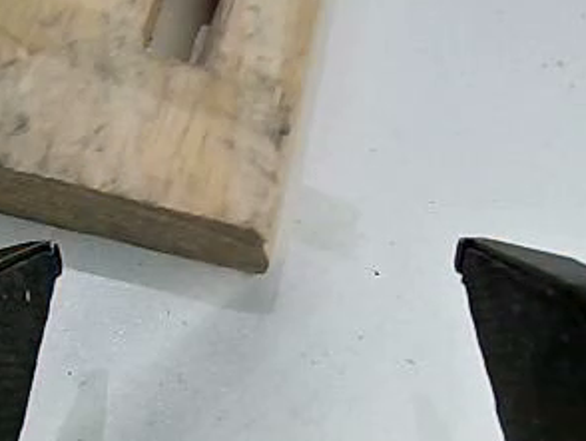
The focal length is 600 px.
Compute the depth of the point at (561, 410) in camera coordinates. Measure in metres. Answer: 0.071 m
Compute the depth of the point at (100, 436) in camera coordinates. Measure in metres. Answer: 0.115 m
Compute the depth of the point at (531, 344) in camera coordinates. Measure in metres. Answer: 0.078 m
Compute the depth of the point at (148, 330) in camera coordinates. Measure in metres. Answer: 0.123 m
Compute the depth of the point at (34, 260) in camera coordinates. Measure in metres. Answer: 0.090 m
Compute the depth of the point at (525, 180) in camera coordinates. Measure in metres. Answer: 0.154 m
